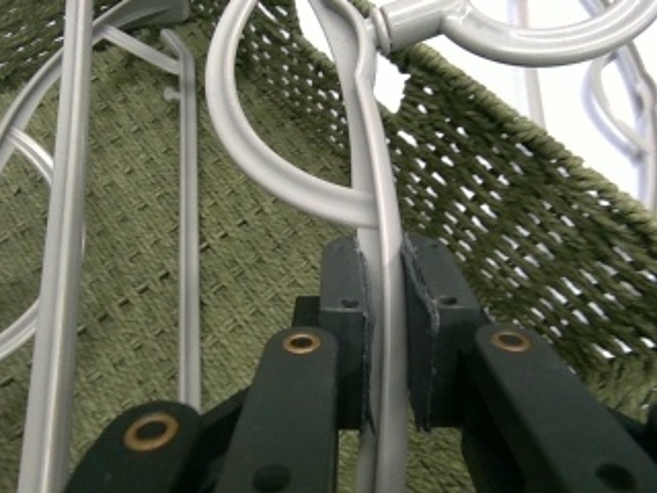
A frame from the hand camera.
Q1. What's the distance between the surface at [308, 165] and the basket wall @ [534, 224] (cm)? Leave out the unit.
A1. 14.5

